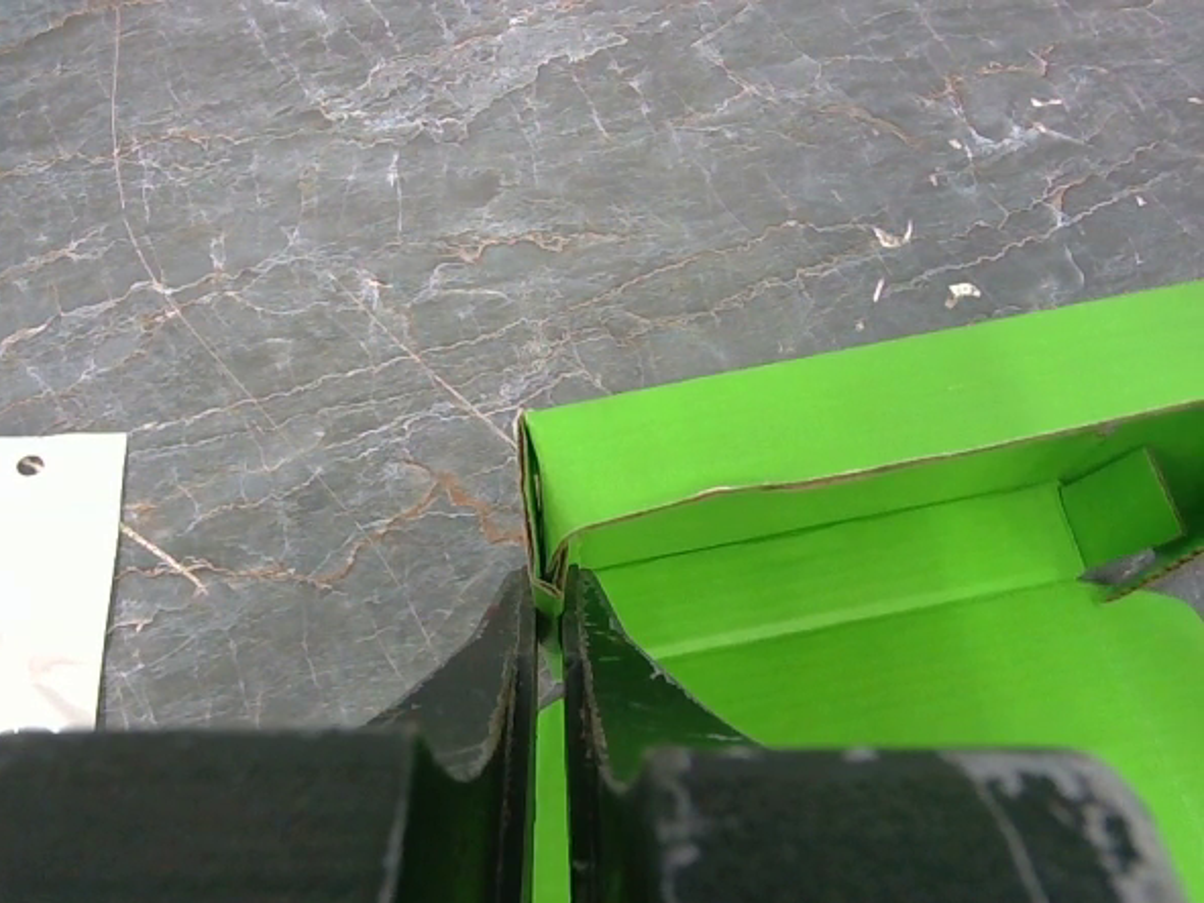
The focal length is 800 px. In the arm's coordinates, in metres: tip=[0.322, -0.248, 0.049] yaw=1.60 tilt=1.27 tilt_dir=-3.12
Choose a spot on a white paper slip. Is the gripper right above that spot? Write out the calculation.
White paper slip: at (19, 510)
Going straight down, the gripper lands at: (552, 595)
Offset right in the image: about -0.132 m
Offset up in the image: about 0.032 m
Image right, in the arm's axes = (cos(yaw), sin(yaw)) = (cos(1.60), sin(1.60)) = (-0.029, 1.000)
Image up, in the arm's axes = (-sin(yaw), cos(yaw)) = (-1.000, -0.029)
Move = offset right * image right + offset up * image up = -0.132 * (-0.029, 1.000) + 0.032 * (-1.000, -0.029) = (-0.028, -0.133) m
Goal = tip + move = (0.322, -0.248) + (-0.028, -0.133) = (0.294, -0.381) m
Distance to move = sqrt((-0.028)^2 + (-0.133)^2) = 0.136 m
Lined up (within 0.02 m)? 0.136 >= 0.02, so no
